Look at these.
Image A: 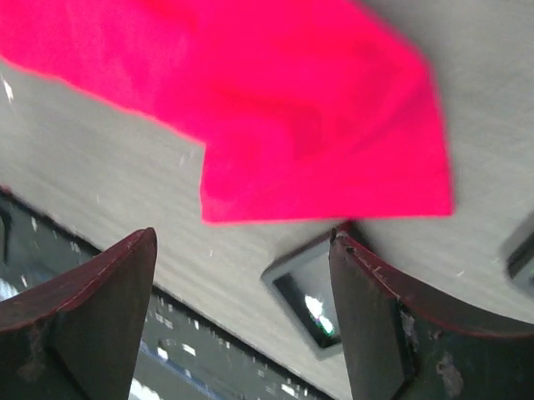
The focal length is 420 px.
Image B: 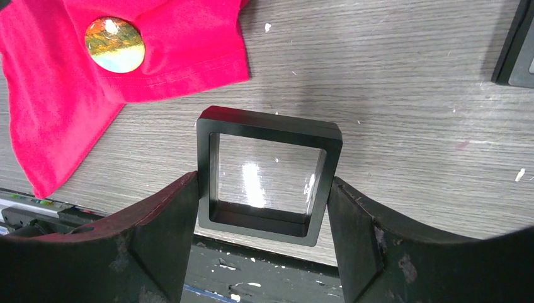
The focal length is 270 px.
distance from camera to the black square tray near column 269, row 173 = 15.2 centimeters
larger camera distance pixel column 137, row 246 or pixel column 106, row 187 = pixel column 106, row 187
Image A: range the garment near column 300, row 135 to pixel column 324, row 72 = 3.6 centimeters
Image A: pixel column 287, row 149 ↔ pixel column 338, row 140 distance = 2.9 centimeters
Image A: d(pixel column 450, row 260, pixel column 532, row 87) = 9.9 centimeters
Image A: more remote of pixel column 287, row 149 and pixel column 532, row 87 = pixel column 287, row 149
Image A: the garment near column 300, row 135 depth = 23.6 centimeters
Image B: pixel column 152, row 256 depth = 8.9 centimeters
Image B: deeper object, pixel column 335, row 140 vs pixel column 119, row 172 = pixel column 119, row 172
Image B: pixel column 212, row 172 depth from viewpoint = 14.3 centimeters
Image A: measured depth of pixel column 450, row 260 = 24.1 centimeters
